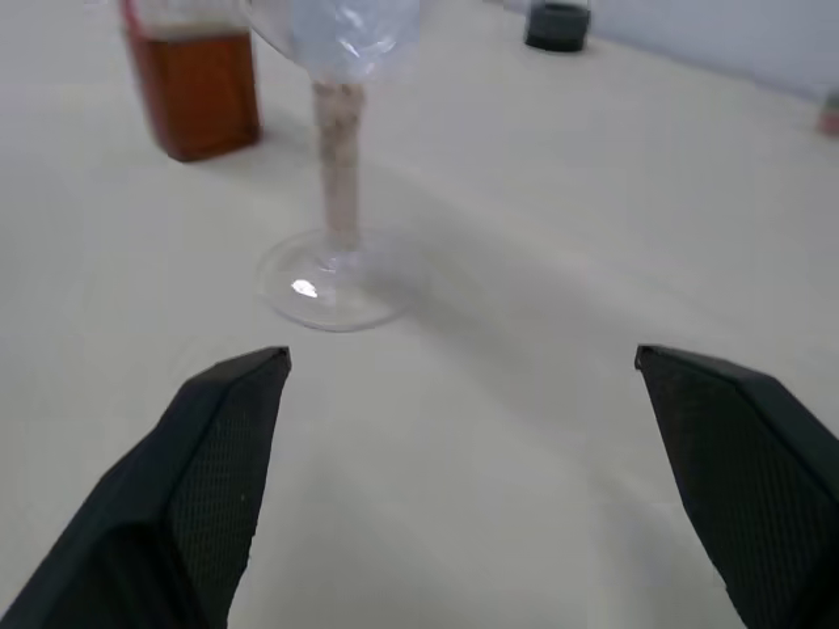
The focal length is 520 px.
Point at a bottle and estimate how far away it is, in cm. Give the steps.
Location: (188, 45)
Edges: (139, 83), (253, 68)
Size in pixels = √((253 - 139)² + (83 - 68)²) = 115 px
Actual size ≈ 6.0 cm
Distance = focal length × actual size / size in pixels = 520 × 6.0 / 115 = 27.1 cm
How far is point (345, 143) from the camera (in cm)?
17.1
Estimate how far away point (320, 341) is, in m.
0.189
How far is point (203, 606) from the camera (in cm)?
6.2
